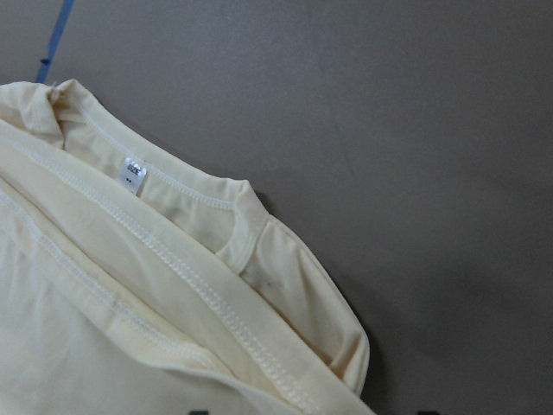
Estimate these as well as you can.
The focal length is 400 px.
**Question:** If you measured from the camera, would pixel (302, 184) or pixel (166, 113) be closer?
**Answer:** Pixel (302, 184)

**Question:** How far does pixel (353, 277) lie from the point of view of this shot?
**Answer:** 0.179 m

**Question:** In this image, is pixel (320, 40) over 0.3 m away from the camera? (yes/no)
**Answer:** No

**Question:** From this vantage point, how far off is pixel (307, 241)?
**Answer:** 0.190 m

**Question:** Now find how far pixel (186, 184) is from pixel (320, 40).
**Answer:** 0.101 m

**Question:** between pixel (186, 184) and pixel (41, 94) which is further from camera
**Answer:** Pixel (41, 94)

**Question:** Roughly how far is pixel (353, 277) from pixel (166, 113) in the actual scene?
**Answer:** 0.142 m

